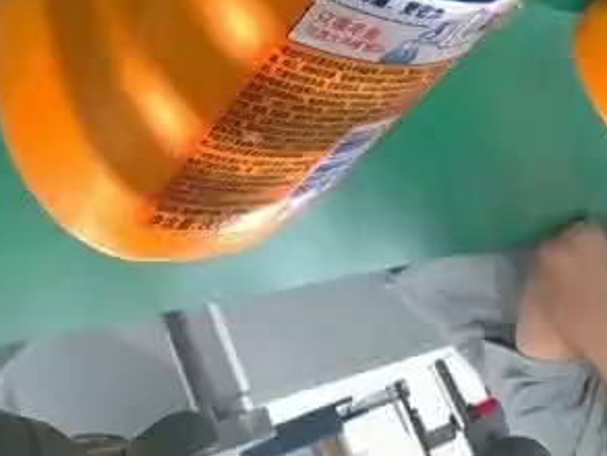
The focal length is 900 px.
Input: point 210,334 or point 150,106 nearer to camera
Output: point 150,106
Input: Which is closest to the camera between point 286,378 and point 195,63?
Output: point 195,63
Input: What is the direct line distance between point 150,106 and point 210,334? Report lengths in metres.
Output: 1.28
Input: Which sits further from the lens, point 272,316 or point 193,102?
Output: point 272,316
Input: How far does point 324,351 lie from the point of view of this shot? Report lengths in metres.
Output: 1.46
